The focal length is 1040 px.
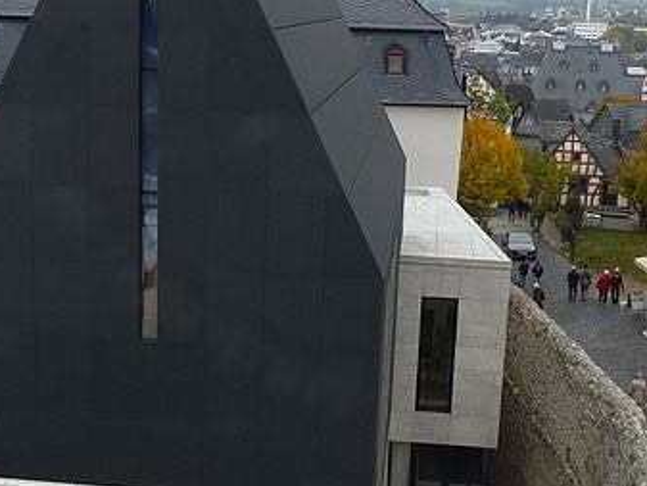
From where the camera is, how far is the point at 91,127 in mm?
12076

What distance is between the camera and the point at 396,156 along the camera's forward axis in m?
18.5

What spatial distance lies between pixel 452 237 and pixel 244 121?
9.51m

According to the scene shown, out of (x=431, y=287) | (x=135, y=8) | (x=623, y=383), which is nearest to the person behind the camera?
(x=135, y=8)

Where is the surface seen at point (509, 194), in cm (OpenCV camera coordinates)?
(850, -219, 4793)

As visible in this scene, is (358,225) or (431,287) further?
(431,287)

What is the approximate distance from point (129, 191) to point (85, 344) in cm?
204

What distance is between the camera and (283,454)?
41.7 ft

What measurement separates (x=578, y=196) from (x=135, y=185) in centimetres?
4775

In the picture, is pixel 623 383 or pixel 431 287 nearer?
pixel 431 287

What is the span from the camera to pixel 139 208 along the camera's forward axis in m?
12.3

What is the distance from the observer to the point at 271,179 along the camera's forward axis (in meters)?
12.1

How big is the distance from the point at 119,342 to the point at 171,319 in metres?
0.73

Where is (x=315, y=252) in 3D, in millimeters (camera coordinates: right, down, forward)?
(-97, 116, 12218)

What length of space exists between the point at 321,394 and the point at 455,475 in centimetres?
871

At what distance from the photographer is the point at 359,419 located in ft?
41.3

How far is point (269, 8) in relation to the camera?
11967 millimetres

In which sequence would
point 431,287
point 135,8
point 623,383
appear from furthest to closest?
point 623,383
point 431,287
point 135,8

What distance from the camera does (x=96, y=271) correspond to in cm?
1245

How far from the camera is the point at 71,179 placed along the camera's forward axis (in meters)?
12.3

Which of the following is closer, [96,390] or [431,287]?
[96,390]

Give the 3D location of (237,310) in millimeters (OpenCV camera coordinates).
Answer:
(-1046, 811, 12421)

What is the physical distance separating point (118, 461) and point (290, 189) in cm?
411
